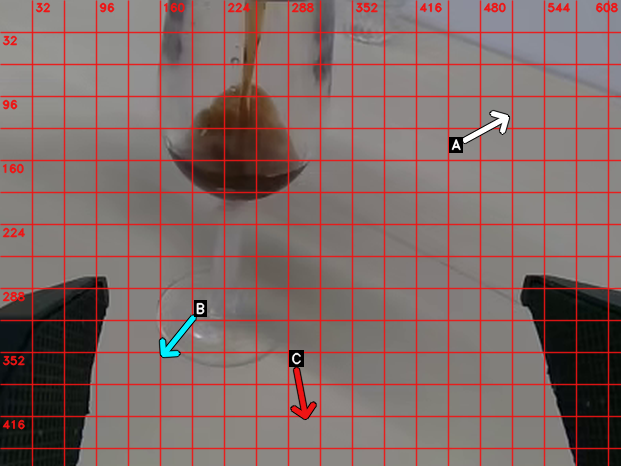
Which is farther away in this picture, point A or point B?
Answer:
point A
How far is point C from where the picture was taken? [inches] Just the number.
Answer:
10.9
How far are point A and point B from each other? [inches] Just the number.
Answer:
16.0
